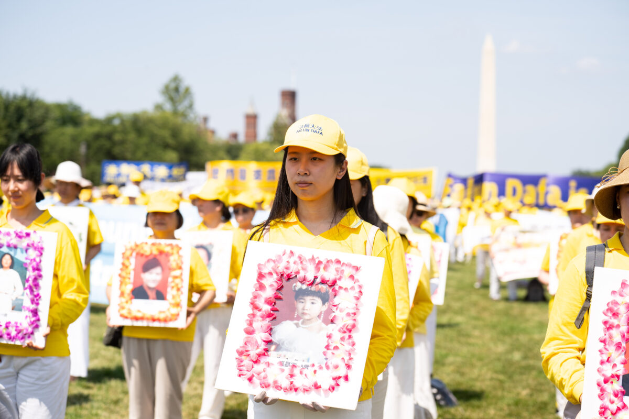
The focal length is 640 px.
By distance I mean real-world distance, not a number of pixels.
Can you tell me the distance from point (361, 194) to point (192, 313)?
1807mm

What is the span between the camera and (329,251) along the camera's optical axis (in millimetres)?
2543

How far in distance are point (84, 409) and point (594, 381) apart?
19.1 ft

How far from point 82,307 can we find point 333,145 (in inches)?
80.0

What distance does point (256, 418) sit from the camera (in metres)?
2.62

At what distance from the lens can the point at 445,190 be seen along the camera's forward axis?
29.4 m

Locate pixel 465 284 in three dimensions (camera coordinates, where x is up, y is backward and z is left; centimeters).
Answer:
(-226, -1927, -458)

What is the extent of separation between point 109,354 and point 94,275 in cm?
280

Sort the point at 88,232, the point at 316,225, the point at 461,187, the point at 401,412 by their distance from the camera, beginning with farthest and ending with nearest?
the point at 461,187 → the point at 88,232 → the point at 401,412 → the point at 316,225

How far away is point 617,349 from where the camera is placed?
2260 millimetres

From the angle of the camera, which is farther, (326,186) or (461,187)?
(461,187)

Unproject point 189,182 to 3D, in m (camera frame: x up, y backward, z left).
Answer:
(1.27, -29.95, 5.88)

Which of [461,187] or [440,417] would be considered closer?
[440,417]

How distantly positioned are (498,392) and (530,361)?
6.64 ft

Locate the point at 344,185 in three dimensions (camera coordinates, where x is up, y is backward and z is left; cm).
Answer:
(11, -284, -13)

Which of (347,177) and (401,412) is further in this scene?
(401,412)

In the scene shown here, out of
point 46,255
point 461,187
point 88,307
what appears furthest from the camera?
point 461,187

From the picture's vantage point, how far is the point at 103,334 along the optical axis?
10.4m

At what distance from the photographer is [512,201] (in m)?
17.0

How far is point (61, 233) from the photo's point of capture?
376 centimetres

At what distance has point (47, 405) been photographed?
368 cm

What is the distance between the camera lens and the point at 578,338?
2.44 metres

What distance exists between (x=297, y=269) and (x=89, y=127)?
79389 millimetres
